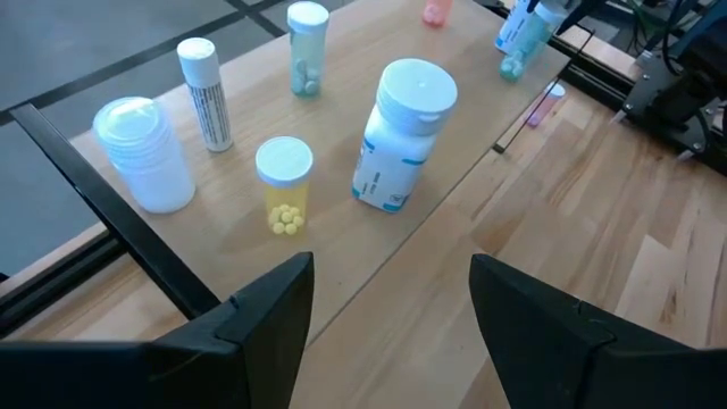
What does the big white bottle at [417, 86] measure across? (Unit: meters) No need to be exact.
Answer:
0.04
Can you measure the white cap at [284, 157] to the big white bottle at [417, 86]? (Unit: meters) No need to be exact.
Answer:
0.07
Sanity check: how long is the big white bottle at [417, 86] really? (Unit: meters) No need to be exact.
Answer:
0.09
